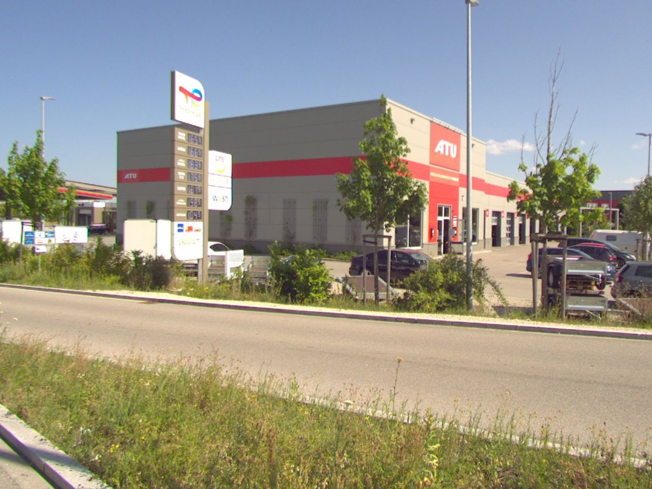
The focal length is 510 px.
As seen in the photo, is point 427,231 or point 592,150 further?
point 427,231

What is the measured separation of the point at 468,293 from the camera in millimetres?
12890

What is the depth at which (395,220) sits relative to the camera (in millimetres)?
13079

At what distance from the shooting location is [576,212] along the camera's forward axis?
10970 mm

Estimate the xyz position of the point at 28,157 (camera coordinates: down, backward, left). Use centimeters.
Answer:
(-331, -2096, 1156)

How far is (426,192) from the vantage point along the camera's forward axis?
12965 millimetres

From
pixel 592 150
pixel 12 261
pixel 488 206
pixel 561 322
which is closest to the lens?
pixel 561 322

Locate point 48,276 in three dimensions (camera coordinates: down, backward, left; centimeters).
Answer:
(99, -1744, 894)

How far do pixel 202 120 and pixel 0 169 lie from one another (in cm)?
934

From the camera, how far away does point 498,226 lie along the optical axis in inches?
1976

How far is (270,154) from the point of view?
33171mm

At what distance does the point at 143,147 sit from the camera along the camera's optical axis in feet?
134

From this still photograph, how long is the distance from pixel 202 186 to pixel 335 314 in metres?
8.16

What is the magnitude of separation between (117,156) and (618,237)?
40653mm

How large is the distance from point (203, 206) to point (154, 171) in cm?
2604

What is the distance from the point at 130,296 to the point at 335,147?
19.0 m

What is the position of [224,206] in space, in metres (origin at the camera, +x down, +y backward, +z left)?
(-1.24, -17.35, 3.36)

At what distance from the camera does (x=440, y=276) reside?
36.0 ft

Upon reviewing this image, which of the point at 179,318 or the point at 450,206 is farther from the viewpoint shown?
the point at 450,206

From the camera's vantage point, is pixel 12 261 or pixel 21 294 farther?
pixel 12 261

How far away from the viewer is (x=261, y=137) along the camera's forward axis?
1328 inches

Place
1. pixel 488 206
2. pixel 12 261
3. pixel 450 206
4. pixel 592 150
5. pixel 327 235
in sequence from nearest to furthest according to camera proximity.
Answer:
pixel 592 150 < pixel 12 261 < pixel 327 235 < pixel 450 206 < pixel 488 206

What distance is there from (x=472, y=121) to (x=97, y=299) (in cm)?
1056
